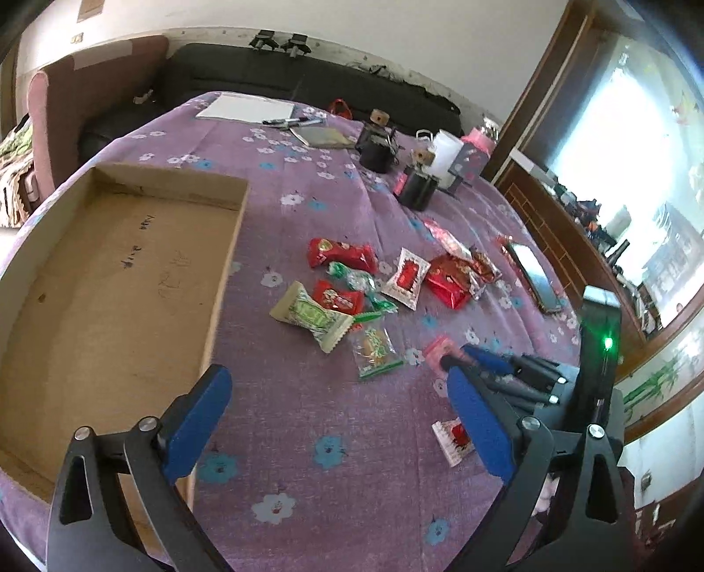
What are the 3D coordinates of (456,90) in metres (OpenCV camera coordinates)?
(0.762, -1.290, 1.297)

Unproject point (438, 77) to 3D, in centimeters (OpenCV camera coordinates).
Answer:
(63.0, -133.6, 123.9)

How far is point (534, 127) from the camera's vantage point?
3.353ft

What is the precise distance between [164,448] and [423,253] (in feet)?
1.080

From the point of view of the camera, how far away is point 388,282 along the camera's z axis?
273mm

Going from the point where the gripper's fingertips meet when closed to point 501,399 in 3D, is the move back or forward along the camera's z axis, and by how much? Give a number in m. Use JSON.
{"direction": "back", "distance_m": 0.053}

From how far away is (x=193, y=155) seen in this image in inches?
11.94

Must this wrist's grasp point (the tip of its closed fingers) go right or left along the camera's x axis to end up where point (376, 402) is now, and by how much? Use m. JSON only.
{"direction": "right", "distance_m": 0.029}

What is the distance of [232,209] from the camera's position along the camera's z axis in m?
0.254

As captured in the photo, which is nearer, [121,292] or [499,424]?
[499,424]

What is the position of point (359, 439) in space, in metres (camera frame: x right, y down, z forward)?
(0.014, 0.104, 0.167)

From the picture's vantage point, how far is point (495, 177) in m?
1.369

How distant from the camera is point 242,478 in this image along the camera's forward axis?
126 mm

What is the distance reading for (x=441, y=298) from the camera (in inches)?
11.24

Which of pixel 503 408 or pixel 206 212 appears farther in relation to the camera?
pixel 206 212

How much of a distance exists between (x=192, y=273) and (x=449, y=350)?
9.09 inches

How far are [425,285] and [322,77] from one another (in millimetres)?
1407

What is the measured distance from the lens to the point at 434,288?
0.290 meters

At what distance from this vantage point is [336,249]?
25.6 cm

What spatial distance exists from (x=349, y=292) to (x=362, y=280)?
1.6 cm

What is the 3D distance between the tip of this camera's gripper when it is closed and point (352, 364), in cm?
7.9

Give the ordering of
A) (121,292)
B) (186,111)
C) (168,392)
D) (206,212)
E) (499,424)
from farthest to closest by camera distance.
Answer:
(186,111) → (206,212) → (121,292) → (168,392) → (499,424)

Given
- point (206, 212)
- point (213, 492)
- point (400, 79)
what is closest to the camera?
point (213, 492)

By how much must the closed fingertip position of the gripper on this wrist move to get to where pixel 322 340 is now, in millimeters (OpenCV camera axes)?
(-12, 4, 70)

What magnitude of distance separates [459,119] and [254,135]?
1493 millimetres

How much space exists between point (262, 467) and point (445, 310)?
0.235 meters

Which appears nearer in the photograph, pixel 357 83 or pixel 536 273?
pixel 536 273
